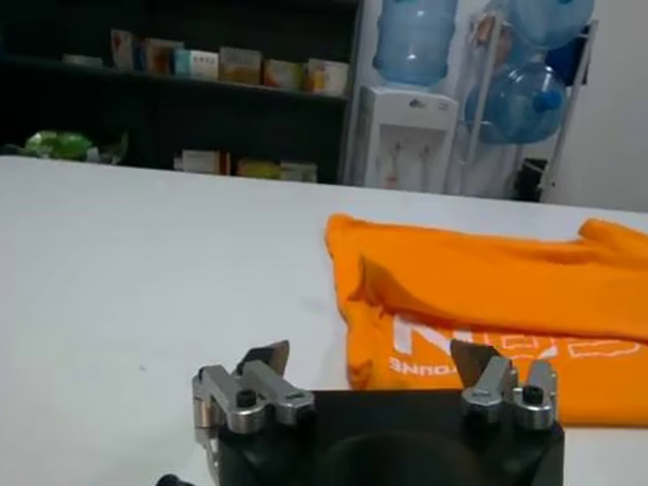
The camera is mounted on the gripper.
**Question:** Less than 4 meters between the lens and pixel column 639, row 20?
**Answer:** Yes.

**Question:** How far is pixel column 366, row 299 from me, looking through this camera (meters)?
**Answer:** 0.3

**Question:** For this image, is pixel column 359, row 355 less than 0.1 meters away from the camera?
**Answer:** No.

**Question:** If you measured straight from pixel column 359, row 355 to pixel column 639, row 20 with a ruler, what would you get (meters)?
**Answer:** 2.2

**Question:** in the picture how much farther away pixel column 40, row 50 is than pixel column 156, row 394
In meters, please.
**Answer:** 1.4

